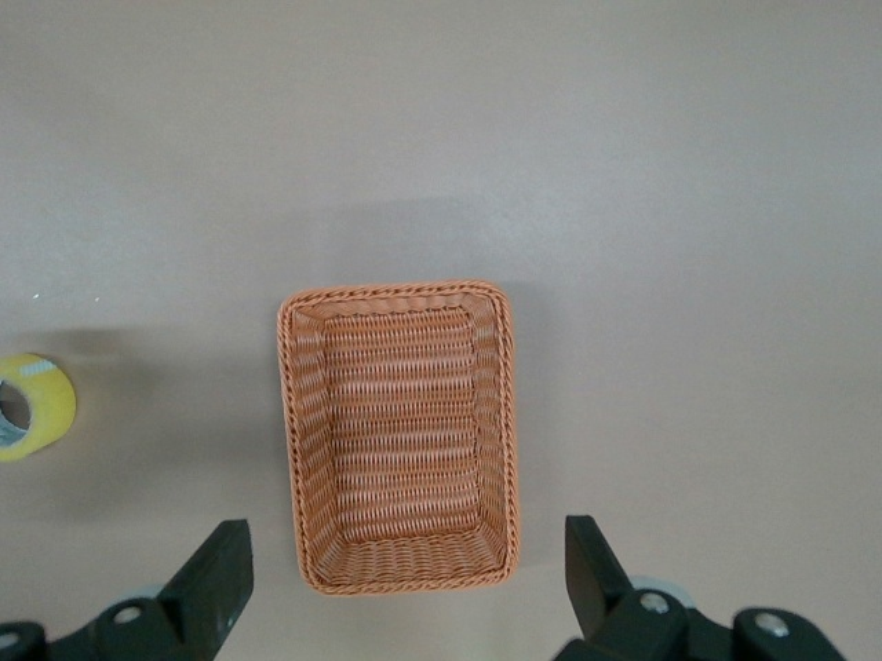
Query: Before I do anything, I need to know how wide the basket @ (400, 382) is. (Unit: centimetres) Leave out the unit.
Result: 24.1
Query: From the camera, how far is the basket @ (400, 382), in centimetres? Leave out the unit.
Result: 61.7
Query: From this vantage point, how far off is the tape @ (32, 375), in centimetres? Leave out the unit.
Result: 57.5
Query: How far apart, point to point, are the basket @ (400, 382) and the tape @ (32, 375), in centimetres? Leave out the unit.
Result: 40.0
